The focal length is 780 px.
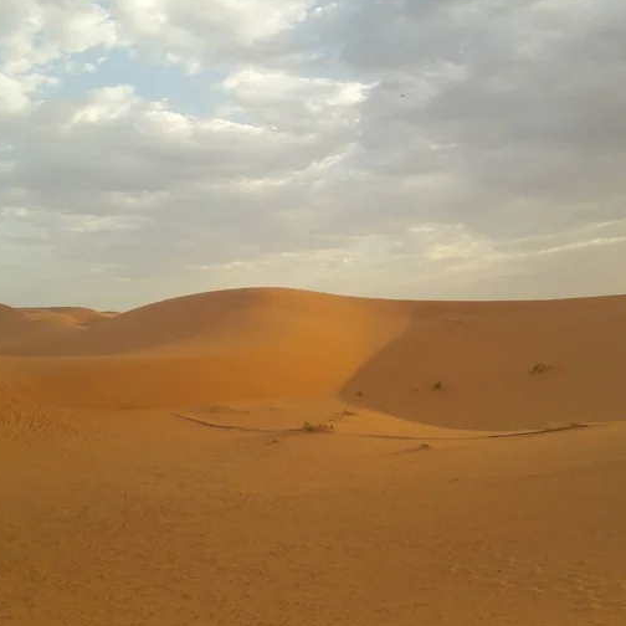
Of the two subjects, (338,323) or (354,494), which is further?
(338,323)

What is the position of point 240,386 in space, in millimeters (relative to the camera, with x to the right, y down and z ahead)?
(-2234, 2279, 24088)

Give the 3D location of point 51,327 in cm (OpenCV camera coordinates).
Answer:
(-1558, 86, 4692)

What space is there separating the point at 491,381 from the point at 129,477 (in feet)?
49.9

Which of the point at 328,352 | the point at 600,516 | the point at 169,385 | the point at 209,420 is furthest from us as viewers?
the point at 328,352

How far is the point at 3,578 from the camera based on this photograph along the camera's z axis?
8.98 meters

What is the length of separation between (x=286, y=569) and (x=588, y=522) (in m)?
3.33

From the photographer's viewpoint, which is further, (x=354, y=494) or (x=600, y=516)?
(x=354, y=494)

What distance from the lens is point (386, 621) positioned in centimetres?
680

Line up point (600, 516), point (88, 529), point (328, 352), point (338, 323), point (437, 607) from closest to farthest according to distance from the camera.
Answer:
point (437, 607) → point (600, 516) → point (88, 529) → point (328, 352) → point (338, 323)

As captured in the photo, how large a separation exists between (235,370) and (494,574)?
17.9 m

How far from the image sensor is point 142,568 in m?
8.94

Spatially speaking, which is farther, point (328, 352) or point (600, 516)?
point (328, 352)

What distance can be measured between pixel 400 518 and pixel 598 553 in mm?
2671

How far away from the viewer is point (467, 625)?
6449mm

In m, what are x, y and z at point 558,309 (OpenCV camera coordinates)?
(10.95, -0.13, 34.50)

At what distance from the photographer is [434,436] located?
16909 mm

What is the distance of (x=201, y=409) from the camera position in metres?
21.1

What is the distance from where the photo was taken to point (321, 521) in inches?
391

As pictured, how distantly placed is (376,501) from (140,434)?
334 inches

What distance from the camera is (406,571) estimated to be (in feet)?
26.0

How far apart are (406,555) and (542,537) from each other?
4.77ft

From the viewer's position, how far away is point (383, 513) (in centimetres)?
991
